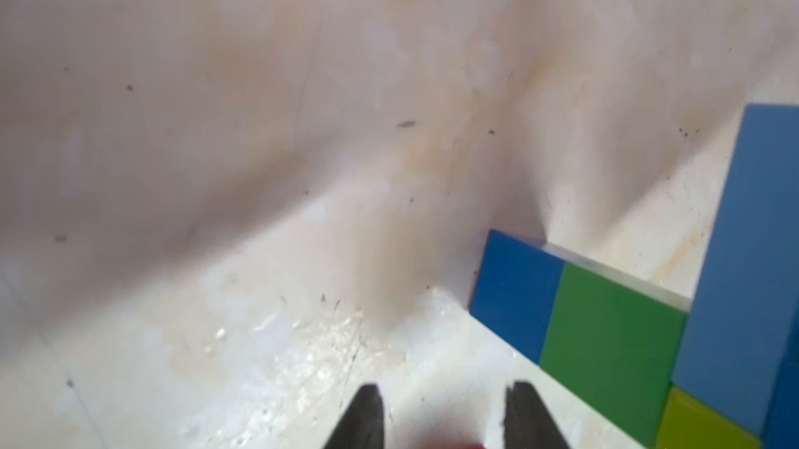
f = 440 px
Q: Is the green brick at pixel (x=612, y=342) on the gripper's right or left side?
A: right
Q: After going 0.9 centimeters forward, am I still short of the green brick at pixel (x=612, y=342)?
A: yes
